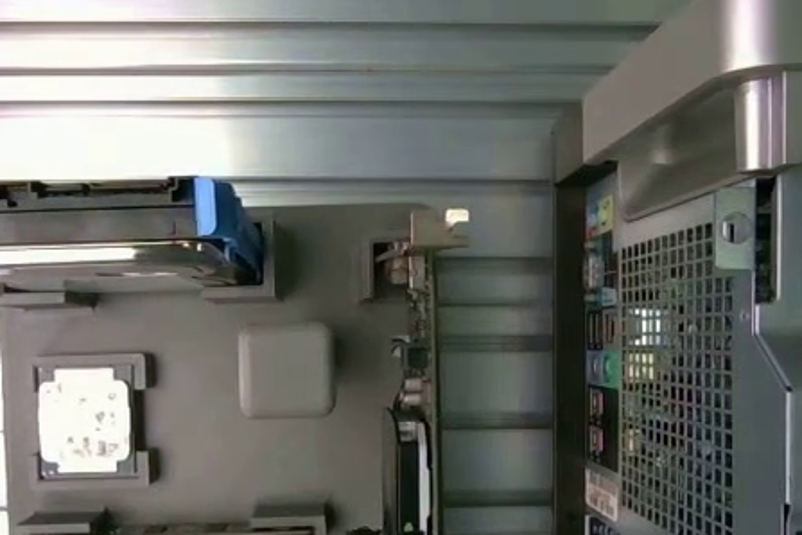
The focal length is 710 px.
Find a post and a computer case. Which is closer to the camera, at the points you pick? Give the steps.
Post: pixel (286, 368), depth: about 21.4 cm
Computer case: pixel (677, 372), depth: about 25.5 cm
Compare the depths: 21.4 < 25.5
Answer: post
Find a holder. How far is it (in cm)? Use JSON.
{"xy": [221, 473], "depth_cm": 35.5}
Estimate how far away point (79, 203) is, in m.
0.204
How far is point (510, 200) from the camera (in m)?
0.361
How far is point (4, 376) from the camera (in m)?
0.352
